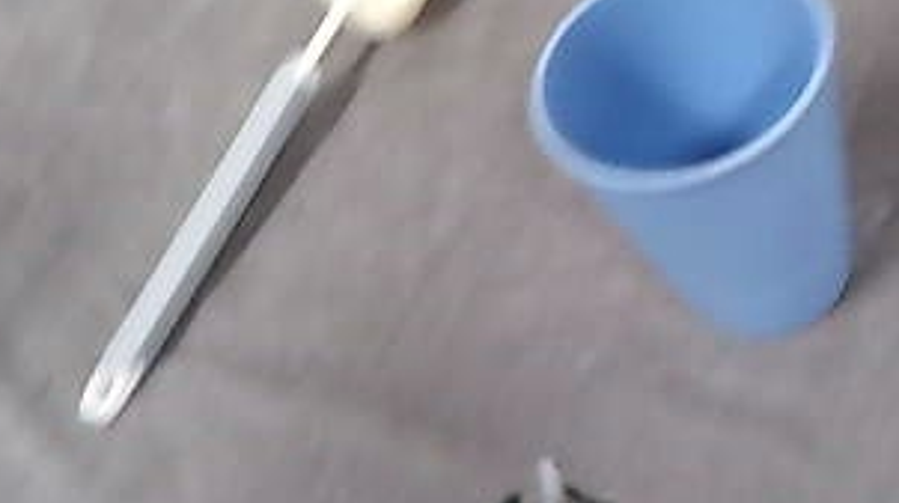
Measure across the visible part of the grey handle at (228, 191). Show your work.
Actual size ≈ 16.8 cm
Edge pixels: (88, 421), (309, 60)
Size in pixels = √((309 - 88)² + (421 - 60)²) = 423 px
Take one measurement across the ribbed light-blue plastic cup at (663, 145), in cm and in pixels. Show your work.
Actual size ≈ 7.7 cm
Edge pixels: (548, 154), (839, 132)
Size in pixels = √((839 - 548)² + (154 - 132)²) = 292 px
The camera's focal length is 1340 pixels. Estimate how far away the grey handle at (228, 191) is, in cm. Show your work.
Distance = focal length · actual size / size in pixels = 1340 · 16.8 / 423 = 53.2 cm
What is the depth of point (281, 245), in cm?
52.2
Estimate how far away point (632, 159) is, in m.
0.411
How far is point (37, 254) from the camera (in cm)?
56.8
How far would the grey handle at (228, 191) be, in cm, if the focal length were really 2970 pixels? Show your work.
Distance = focal length · actual size / size in pixels = 2970 · 16.8 / 423 = 118.0 cm
